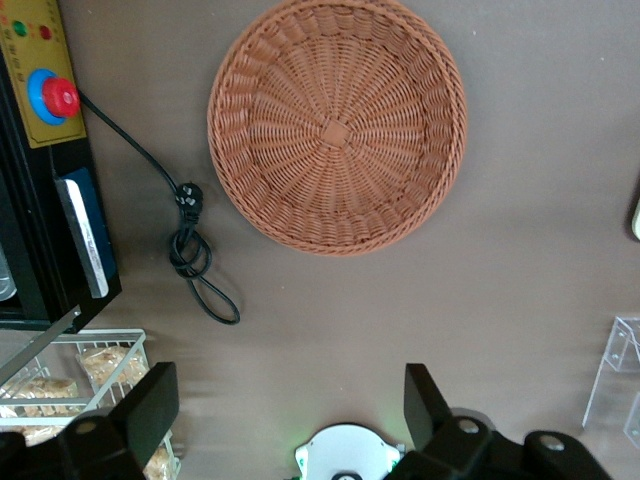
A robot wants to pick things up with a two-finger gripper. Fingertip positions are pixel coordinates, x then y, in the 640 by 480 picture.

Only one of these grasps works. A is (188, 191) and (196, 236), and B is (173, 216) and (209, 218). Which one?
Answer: B

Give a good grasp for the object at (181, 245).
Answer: [[173, 215], [210, 220]]

